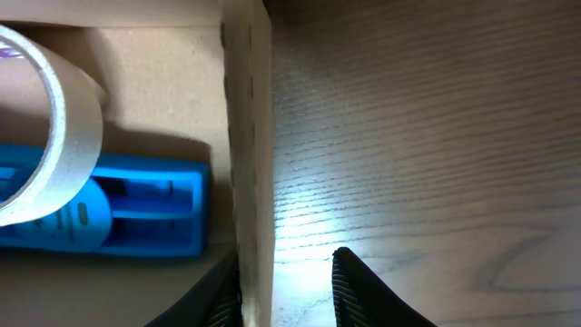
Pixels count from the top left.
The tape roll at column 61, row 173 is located 10.4cm from the end effector's fingertips.
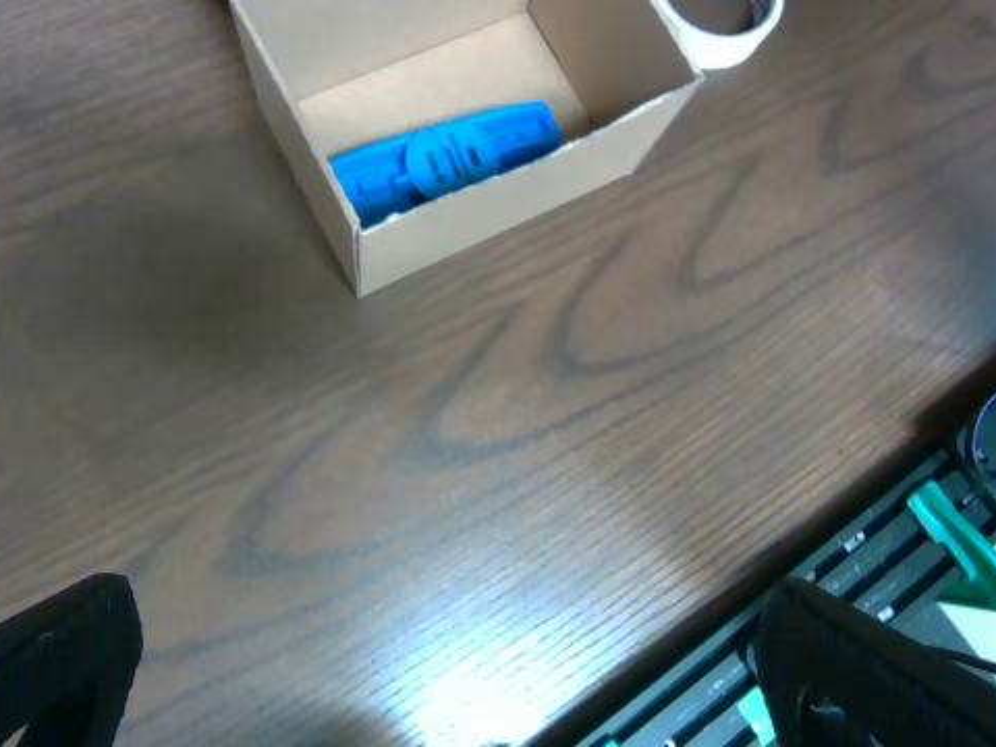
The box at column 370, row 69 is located 39.5cm from the end effector's fingertips.
